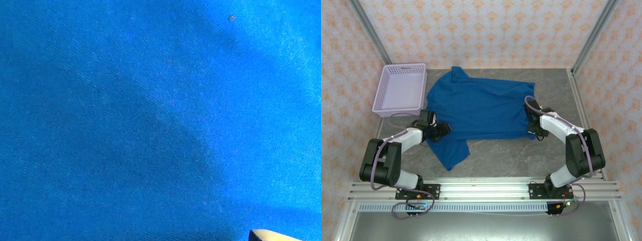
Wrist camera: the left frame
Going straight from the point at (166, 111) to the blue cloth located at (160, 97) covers 0.005 meters.
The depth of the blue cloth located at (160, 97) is 0.089 meters.
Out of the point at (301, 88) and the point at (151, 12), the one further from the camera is the point at (301, 88).
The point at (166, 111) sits 0.090 meters from the camera.
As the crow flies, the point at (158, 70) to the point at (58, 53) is 0.029 meters.
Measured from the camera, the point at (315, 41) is 0.106 meters away.
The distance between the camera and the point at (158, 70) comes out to 0.088 meters.
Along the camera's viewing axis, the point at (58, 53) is 0.077 meters out.
